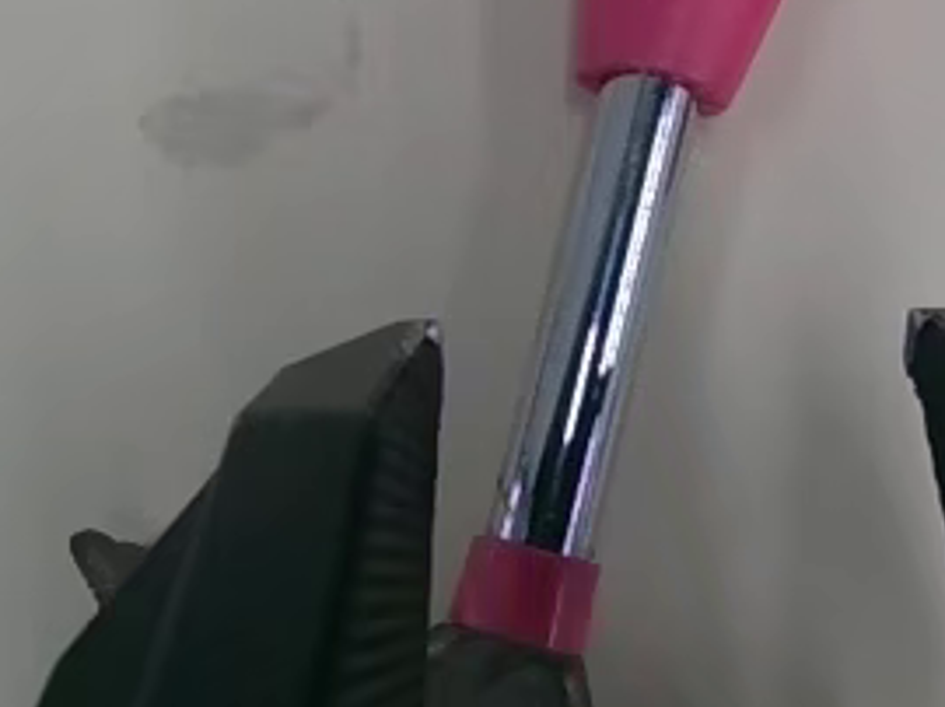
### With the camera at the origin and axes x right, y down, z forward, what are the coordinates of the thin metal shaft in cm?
(0.7, -0.1, 11.9)

